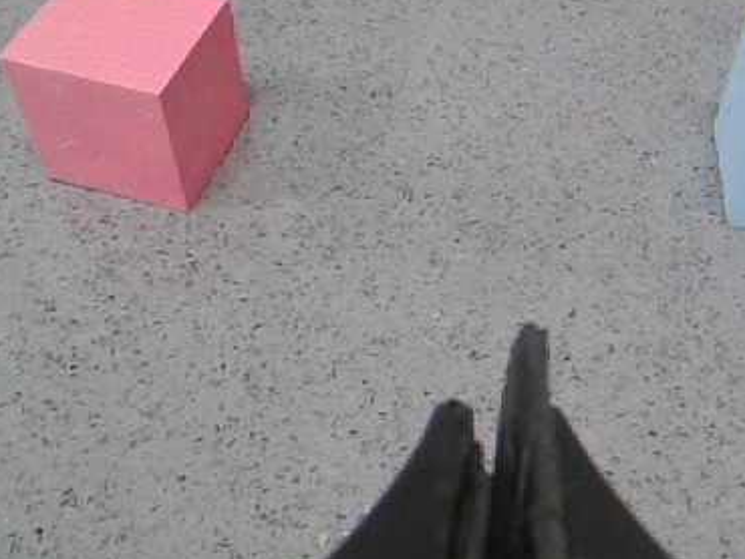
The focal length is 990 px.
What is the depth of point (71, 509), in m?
0.306
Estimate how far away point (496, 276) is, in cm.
37.5
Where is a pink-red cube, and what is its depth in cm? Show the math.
Position in the image: (125, 73)
Edges: (1, 54), (246, 112)
Span in pixels = √((246 - 1)² + (112 - 54)²) = 252 px
True span ≈ 9.4 cm
Distance = focal length · true span / span in pixels = 990 · 9.4 / 252 = 36.9 cm
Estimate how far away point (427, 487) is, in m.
0.098
